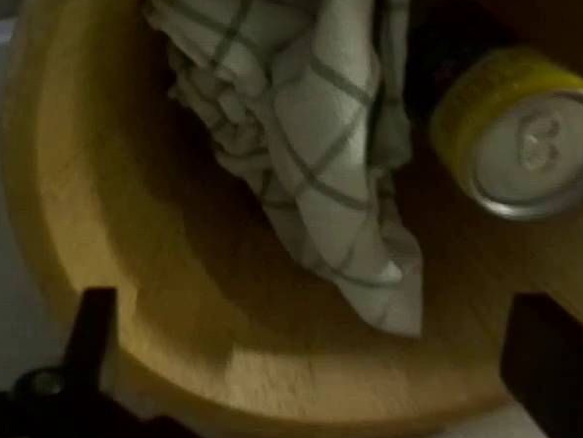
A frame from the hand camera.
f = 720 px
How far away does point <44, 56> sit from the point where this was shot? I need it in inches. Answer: 9
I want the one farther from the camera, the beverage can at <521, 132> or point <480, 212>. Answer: point <480, 212>
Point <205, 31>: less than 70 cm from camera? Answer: Yes
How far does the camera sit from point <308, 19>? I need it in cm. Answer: 29
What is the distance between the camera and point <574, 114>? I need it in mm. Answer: 280
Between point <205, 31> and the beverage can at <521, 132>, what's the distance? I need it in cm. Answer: 12
